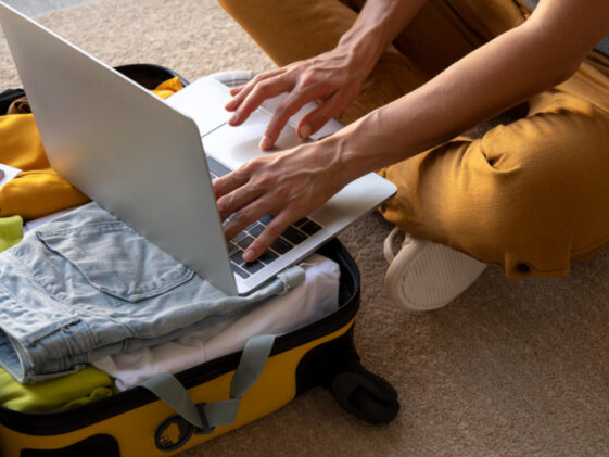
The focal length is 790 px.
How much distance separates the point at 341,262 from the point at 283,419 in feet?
0.77

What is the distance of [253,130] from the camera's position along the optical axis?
1.19 m

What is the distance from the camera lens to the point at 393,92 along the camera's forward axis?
1.28 metres

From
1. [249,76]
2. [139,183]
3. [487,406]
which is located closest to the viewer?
[139,183]

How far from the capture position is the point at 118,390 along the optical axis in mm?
950

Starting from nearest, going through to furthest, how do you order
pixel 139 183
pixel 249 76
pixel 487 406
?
1. pixel 139 183
2. pixel 487 406
3. pixel 249 76

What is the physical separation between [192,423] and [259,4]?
0.72m

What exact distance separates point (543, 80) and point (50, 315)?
2.23ft

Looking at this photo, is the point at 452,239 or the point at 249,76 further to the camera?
the point at 249,76

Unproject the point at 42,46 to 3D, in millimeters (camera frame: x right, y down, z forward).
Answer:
(-312, -217, 952)

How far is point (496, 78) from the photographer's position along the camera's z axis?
3.33 ft

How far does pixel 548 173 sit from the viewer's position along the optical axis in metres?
1.05

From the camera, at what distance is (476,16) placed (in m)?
1.30

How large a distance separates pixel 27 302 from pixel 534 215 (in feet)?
2.17

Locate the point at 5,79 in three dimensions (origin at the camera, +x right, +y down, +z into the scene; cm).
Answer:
(-61, -30, 162)

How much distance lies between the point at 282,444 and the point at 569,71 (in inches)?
24.6

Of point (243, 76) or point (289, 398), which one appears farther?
point (243, 76)

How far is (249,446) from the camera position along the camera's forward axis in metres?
1.08

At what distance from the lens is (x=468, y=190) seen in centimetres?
110

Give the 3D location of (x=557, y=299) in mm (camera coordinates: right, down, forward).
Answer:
(414, 115, 1288)

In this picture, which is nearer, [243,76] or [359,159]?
[359,159]

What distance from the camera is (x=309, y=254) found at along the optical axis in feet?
3.45

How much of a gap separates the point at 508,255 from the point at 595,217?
0.13 metres
